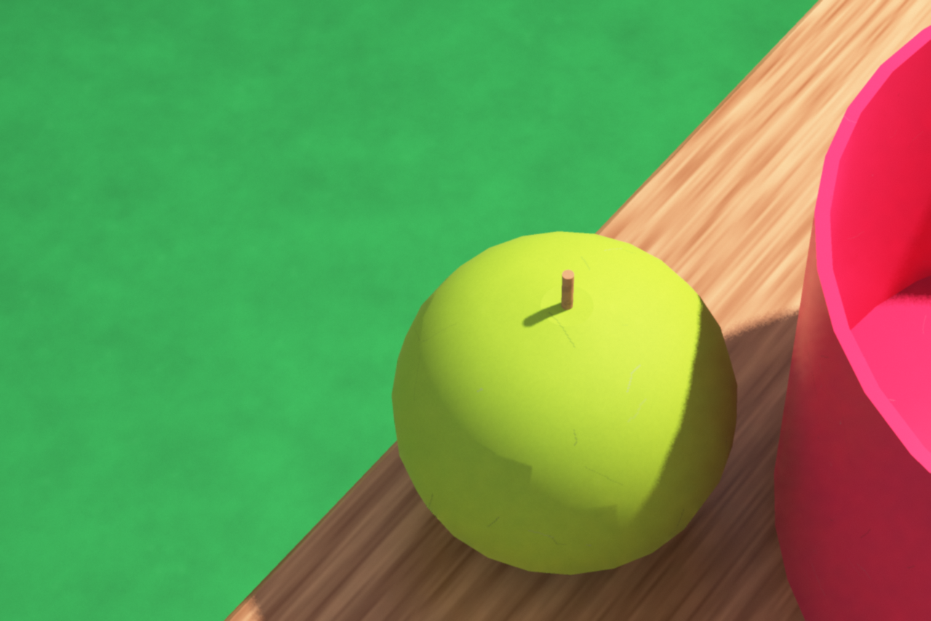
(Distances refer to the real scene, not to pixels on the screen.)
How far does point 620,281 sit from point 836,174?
5.0 cm

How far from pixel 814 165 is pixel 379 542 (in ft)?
0.536

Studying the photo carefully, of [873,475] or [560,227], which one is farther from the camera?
[560,227]

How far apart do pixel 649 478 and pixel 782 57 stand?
0.188m

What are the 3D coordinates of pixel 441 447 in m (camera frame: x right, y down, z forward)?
(-0.005, 0.029, 0.376)

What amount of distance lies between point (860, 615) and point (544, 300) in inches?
3.61

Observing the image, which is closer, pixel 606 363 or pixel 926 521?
pixel 926 521

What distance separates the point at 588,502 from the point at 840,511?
5.0cm

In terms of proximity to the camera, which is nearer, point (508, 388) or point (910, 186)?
point (508, 388)

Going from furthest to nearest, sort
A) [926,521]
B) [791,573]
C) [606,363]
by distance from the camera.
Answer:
[791,573], [606,363], [926,521]

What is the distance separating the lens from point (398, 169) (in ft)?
4.746

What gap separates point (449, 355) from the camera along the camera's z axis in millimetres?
376

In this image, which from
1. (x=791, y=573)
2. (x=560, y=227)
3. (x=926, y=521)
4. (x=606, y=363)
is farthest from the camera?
(x=560, y=227)

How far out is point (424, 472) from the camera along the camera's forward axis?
38.4 cm

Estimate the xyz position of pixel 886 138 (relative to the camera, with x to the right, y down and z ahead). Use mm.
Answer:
(92, -38, 396)

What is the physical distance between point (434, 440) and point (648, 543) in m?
0.051

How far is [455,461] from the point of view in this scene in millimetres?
374

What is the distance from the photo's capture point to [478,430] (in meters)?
0.369

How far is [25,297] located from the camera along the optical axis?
137.5cm

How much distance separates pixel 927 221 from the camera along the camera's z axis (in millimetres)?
441

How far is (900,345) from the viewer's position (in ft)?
1.466

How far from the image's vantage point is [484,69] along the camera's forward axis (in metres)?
1.514

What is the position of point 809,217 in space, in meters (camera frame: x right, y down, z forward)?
(0.091, -0.025, 0.478)
